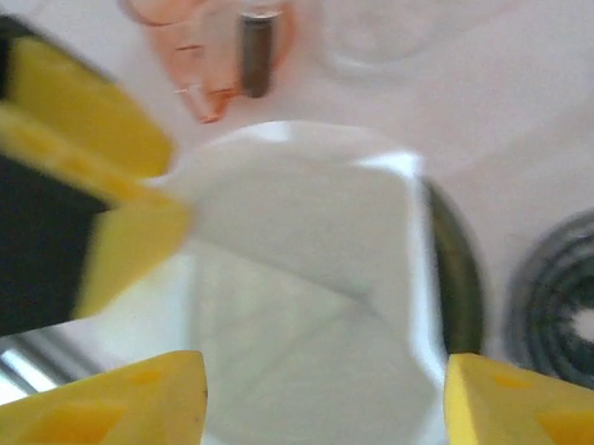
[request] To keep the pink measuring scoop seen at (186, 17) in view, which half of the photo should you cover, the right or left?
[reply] Right.
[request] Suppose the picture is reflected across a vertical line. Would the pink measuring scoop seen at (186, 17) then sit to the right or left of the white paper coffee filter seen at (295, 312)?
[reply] Right.
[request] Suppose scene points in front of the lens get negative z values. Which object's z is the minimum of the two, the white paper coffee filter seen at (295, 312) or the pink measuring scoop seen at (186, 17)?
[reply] The pink measuring scoop.
